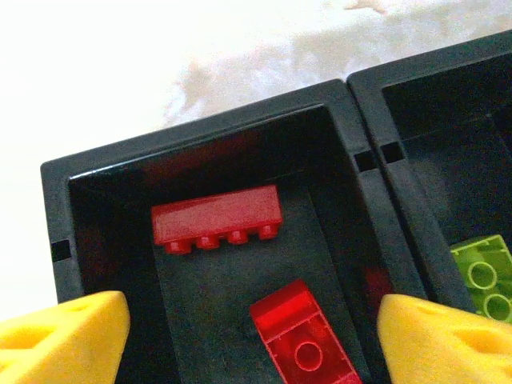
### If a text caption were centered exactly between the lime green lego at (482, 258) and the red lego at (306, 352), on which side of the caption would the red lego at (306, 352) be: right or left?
Left.

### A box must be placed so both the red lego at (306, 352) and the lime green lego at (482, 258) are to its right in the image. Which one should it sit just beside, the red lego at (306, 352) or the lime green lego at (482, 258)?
The red lego.

